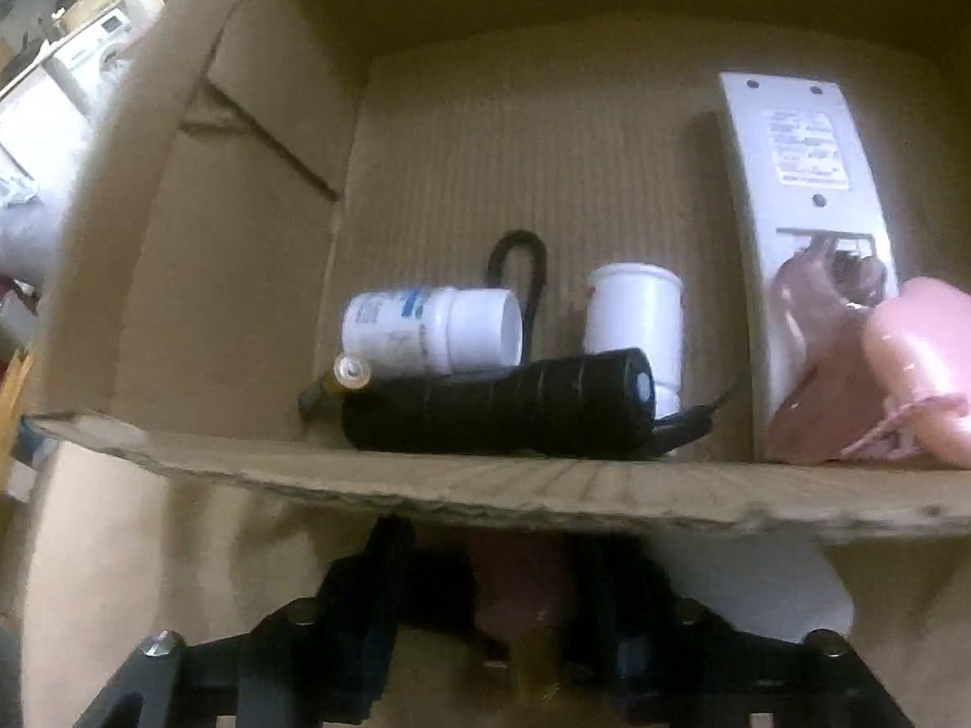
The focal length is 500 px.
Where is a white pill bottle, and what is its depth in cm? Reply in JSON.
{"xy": [433, 329], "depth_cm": 13.1}
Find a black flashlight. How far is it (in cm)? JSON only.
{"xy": [498, 407], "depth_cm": 11.5}
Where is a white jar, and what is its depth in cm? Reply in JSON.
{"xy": [636, 309], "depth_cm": 11.9}
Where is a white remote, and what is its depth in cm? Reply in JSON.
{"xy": [799, 171], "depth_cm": 11.5}
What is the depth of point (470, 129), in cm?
16.9
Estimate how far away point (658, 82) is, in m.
0.15
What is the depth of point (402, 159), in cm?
17.5
